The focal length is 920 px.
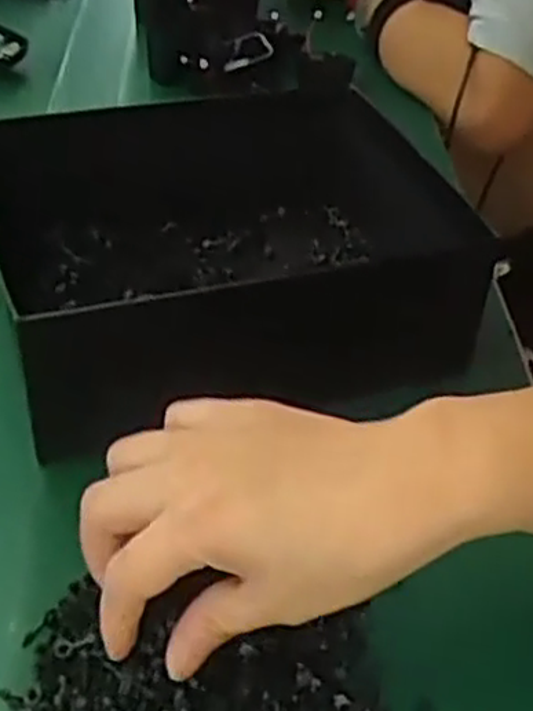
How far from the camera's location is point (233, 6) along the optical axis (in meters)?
0.765

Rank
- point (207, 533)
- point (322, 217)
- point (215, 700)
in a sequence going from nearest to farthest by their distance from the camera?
point (207, 533)
point (215, 700)
point (322, 217)

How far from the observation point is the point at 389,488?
28.9 cm

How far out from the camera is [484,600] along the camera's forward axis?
0.362 metres

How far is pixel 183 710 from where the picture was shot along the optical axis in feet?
1.079

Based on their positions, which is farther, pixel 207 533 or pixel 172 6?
pixel 172 6

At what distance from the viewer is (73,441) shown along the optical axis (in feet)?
1.402

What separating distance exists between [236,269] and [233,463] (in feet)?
0.846

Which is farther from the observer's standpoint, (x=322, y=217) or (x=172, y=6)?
(x=172, y=6)

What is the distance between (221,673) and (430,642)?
83 millimetres

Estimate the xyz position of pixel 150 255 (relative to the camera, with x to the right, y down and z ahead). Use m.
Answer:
(-0.068, -0.059, 0.544)

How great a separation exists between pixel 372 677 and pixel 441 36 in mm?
525

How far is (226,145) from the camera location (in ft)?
1.833

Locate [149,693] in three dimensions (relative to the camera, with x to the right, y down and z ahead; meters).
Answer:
(-0.042, 0.122, 0.332)

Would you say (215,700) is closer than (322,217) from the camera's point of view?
Yes

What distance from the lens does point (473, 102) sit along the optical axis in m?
0.700

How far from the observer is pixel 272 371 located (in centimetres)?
44.1

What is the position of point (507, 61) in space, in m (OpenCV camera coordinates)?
(0.175, -0.214, 0.675)

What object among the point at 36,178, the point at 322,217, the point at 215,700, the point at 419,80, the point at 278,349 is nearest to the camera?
the point at 215,700

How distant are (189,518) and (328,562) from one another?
46 millimetres

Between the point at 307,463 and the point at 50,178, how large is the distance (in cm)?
29.3

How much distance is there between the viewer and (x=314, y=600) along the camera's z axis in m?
0.299

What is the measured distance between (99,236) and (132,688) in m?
0.284
